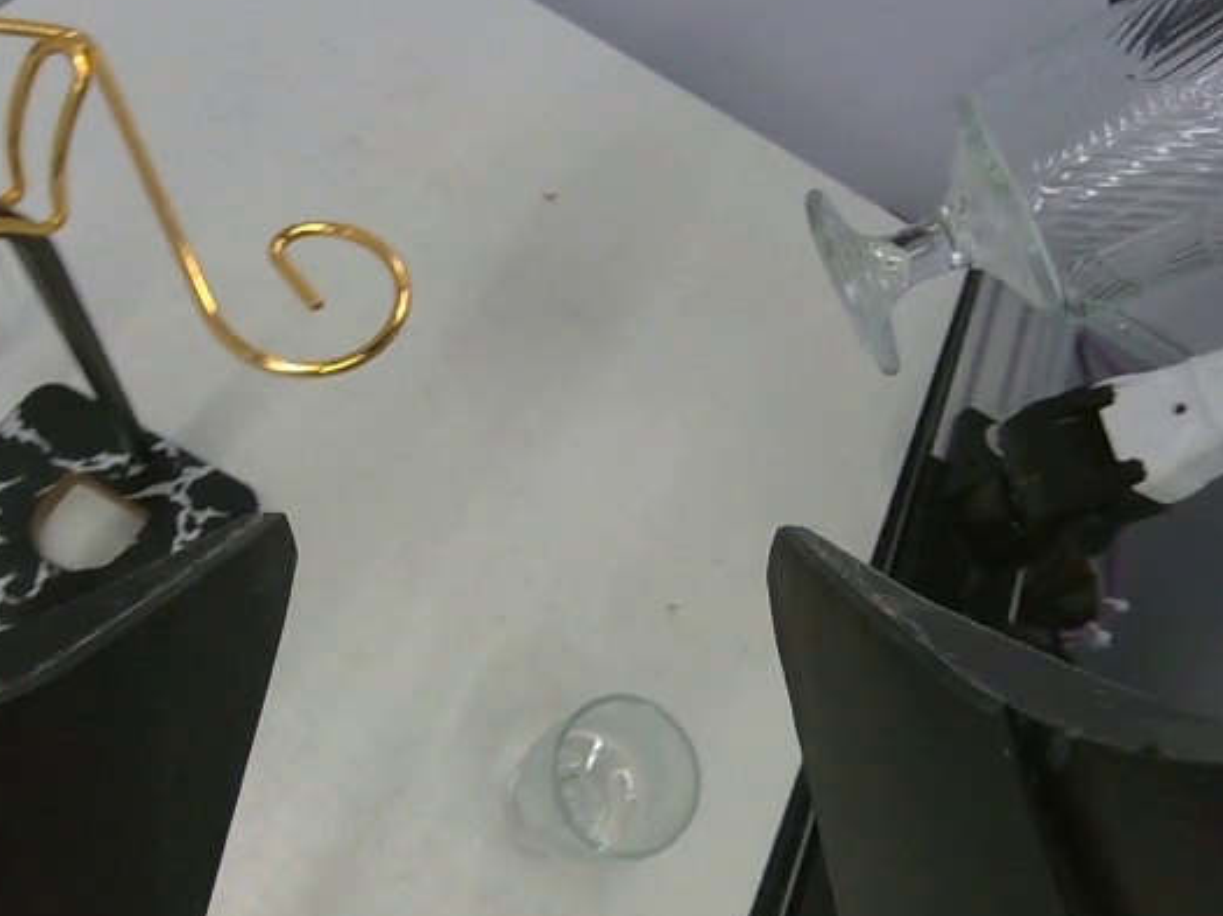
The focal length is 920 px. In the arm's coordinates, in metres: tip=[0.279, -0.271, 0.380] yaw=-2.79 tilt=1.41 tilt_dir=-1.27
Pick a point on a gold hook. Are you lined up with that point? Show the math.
Gold hook: pixel (61, 43)
Going straight down, the gripper lands at: (365, 817)
Gap right in the image ≈ -0.127 m
Gap up in the image ≈ 0.168 m
Image right, in the arm's axes = (cos(yaw), sin(yaw)) = (cos(-2.79), sin(-2.79)) = (-0.939, -0.344)
Image up, in the arm's axes = (-sin(yaw), cos(yaw)) = (0.344, -0.939)
Move = gap right · image right + gap up · image up = -0.127 · (-0.939, -0.344) + 0.168 · (0.344, -0.939) = (0.177, -0.114) m
Target = tip + move = (0.279, -0.271) + (0.177, -0.114) = (0.456, -0.385) m
Length of the move = √(0.177² + (-0.114)²) = 0.211 m
Lined up (within 0.02 m)? 0.211 ≥ 0.02, so no
